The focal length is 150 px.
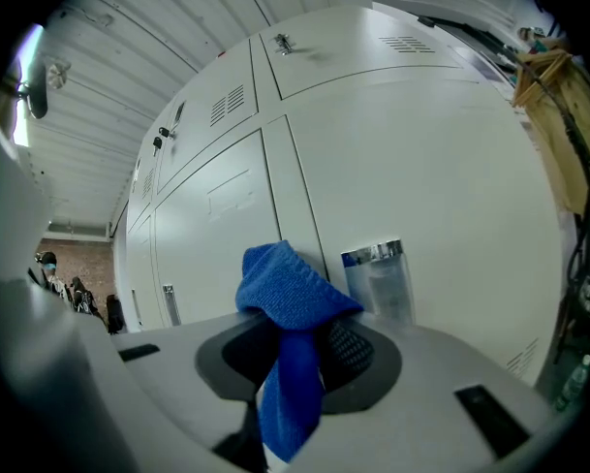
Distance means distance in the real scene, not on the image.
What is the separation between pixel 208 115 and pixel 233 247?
236 millimetres

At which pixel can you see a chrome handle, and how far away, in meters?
(381,278), 0.092 meters

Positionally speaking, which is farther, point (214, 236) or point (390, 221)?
point (214, 236)

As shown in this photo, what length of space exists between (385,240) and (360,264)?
0.94 inches

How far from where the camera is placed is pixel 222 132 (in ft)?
0.538

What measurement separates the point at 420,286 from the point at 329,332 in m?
0.072

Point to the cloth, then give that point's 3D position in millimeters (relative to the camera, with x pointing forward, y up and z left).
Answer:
[292, 318], at (79, -48, 2)

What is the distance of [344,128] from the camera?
0.348ft

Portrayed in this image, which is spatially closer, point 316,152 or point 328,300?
point 328,300

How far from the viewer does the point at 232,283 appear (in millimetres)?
140

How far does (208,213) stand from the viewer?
0.520ft

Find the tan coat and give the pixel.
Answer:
(558, 120)

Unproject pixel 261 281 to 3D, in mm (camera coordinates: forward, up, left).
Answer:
(90, -29, 22)

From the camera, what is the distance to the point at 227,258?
143 mm

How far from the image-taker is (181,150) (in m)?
0.206

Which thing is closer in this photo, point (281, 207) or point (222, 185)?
point (281, 207)

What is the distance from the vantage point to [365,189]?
3.90 inches

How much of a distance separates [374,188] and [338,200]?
0.028 metres

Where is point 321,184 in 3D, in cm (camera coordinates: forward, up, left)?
(11.2, 4.1, -2.1)

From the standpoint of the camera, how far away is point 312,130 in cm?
11.7
